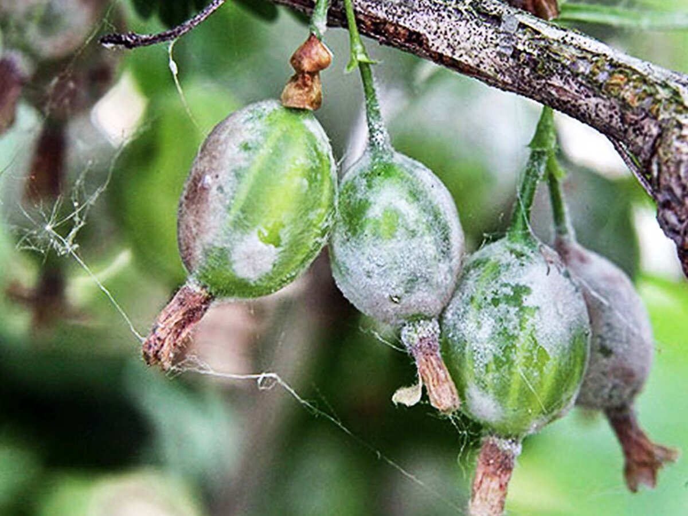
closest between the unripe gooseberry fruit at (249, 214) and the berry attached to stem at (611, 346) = The unripe gooseberry fruit.
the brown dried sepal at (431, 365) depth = 152 millimetres.
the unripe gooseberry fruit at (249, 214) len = 24 millimetres.
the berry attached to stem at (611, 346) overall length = 34 millimetres.
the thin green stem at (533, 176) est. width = 2 millimetres.
